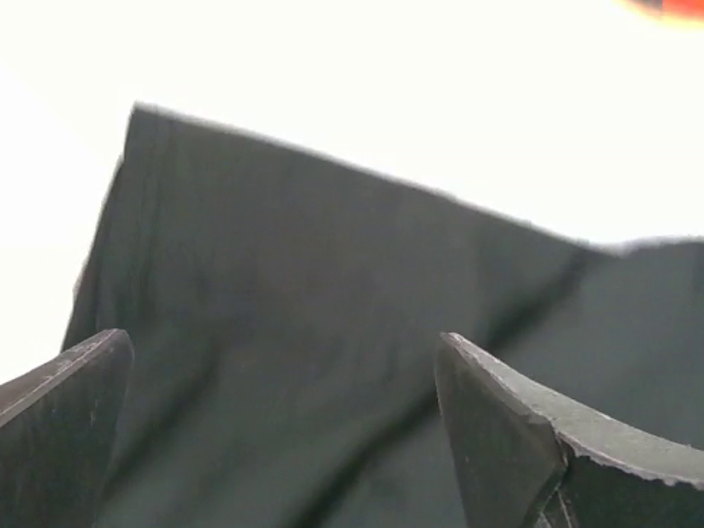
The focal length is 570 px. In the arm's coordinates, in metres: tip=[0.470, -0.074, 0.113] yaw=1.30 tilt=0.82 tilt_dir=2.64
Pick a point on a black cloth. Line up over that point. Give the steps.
Black cloth: pixel (285, 284)
Spot straight below the gripper: (236, 297)
Gap right in the picture ≈ 0.022 m
Gap up in the picture ≈ 0.006 m
Picture right, in the arm's axes = (cos(yaw), sin(yaw)) = (cos(1.30), sin(1.30)) = (0.267, 0.964)
Picture up, in the arm's axes = (-sin(yaw), cos(yaw)) = (-0.964, 0.267)
Move = gap right * picture right + gap up * picture up = 0.022 * (0.267, 0.964) + 0.006 * (-0.964, 0.267) = (0.000, 0.023) m
New position = tip + move = (0.470, -0.074) + (0.000, 0.023) = (0.470, -0.051) m
Distance to move = sqrt(0.000^2 + 0.023^2) = 0.023 m
Already lined up (within 0.02 m)? 0.023 >= 0.02, so no
